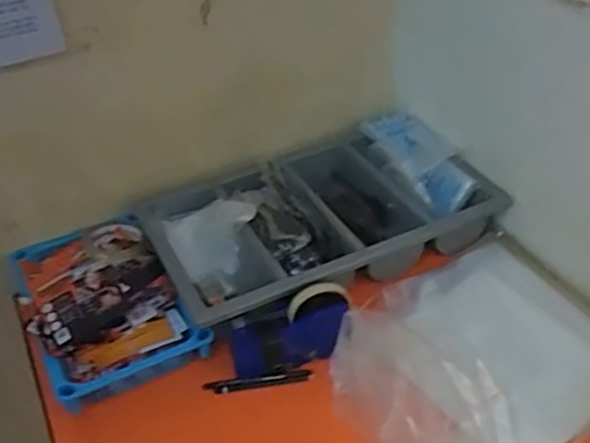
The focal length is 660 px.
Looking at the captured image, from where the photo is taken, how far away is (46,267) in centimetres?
98.2

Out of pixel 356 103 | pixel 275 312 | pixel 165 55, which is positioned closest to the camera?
pixel 275 312

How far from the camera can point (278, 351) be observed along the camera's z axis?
85.3cm

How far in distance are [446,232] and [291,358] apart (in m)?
0.299

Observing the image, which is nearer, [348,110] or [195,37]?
[195,37]

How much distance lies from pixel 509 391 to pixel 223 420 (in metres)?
0.351

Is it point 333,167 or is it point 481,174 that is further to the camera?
point 333,167

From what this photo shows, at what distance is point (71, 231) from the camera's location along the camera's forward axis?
1.034m

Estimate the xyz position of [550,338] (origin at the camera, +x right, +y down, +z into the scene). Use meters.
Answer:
(0.315, 0.144, 0.811)

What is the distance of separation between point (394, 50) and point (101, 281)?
626 millimetres

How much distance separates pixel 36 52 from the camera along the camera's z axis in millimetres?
889

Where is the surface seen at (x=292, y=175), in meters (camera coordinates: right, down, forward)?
(-0.004, -0.076, 1.093)

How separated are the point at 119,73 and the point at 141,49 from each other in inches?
1.96

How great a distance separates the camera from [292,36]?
1.034 m

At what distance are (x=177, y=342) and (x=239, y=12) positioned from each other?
468mm

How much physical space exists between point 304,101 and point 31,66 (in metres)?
0.452

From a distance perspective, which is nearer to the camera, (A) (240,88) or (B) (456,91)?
(A) (240,88)

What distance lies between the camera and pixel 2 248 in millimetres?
998

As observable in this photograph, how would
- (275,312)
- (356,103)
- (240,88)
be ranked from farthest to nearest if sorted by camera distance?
1. (356,103)
2. (240,88)
3. (275,312)

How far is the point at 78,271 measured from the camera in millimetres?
950

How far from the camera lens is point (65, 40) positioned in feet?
2.944

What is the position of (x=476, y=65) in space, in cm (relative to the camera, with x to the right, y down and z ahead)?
(33.2, -28.4, 119.9)

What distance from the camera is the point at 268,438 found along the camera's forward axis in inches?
31.94
